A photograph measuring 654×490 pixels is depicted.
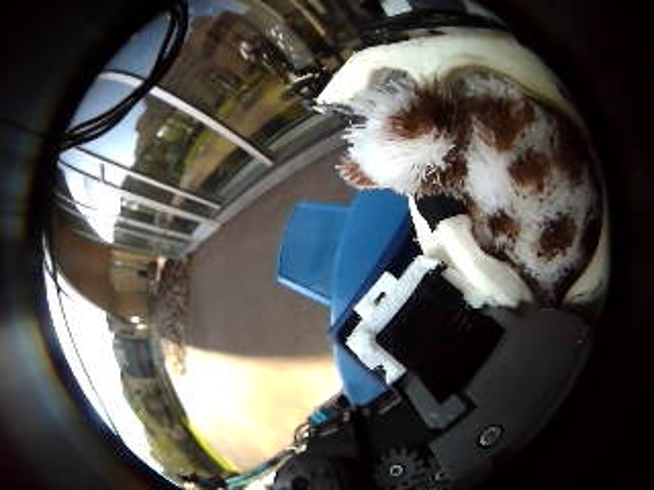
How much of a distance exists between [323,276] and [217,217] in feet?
7.03

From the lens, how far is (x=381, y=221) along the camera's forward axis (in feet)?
0.99

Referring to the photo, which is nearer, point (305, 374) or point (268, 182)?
point (305, 374)

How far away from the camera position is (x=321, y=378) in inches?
39.03

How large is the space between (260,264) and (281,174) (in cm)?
99.0

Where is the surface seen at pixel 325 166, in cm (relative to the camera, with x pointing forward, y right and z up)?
(138.9, 0.5, 71.4)

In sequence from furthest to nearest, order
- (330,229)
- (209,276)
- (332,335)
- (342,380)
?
1. (209,276)
2. (330,229)
3. (342,380)
4. (332,335)

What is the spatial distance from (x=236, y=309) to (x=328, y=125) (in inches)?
86.63

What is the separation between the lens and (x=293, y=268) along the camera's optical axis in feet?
2.58

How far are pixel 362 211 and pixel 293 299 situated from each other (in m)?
1.15

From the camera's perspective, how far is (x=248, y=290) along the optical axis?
62.09 inches

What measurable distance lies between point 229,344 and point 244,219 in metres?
1.70

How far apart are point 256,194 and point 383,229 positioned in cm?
186.7

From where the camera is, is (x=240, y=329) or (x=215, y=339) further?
(x=215, y=339)

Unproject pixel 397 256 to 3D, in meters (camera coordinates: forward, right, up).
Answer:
(0.204, 0.100, -0.021)

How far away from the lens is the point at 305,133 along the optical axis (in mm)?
1274

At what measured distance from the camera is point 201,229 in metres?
2.21

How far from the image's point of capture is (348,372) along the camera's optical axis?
0.27 m

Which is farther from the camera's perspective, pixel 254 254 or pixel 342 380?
pixel 254 254

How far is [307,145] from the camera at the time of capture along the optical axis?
1260 mm

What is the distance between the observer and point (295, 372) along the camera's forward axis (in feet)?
3.65

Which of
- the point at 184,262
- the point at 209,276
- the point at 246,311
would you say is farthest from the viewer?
the point at 184,262

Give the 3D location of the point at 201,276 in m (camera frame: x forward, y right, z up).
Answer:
(2.375, -2.315, -0.658)
